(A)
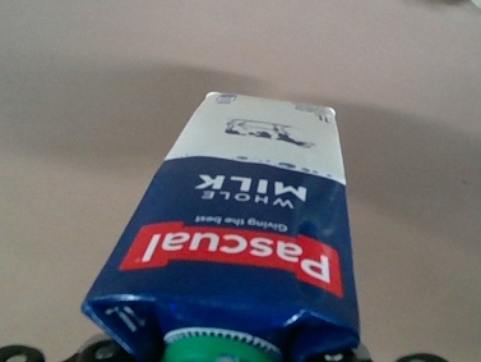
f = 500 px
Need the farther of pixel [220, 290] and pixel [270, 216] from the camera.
Pixel [270, 216].
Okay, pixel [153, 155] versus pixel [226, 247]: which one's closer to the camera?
Pixel [226, 247].
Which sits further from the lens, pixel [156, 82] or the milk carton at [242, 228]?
Pixel [156, 82].
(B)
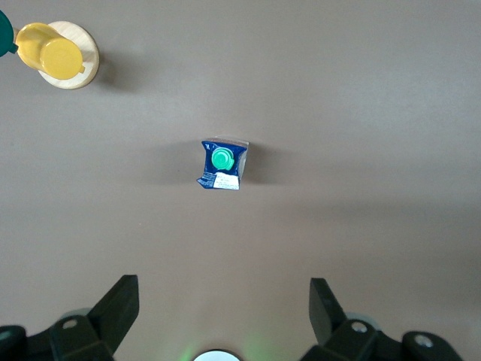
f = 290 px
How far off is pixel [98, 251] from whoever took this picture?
68.5cm.
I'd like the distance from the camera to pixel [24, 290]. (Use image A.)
51.9cm.
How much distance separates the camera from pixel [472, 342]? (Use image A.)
48.5cm.
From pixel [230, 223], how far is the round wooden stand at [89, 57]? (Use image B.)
45.9cm.
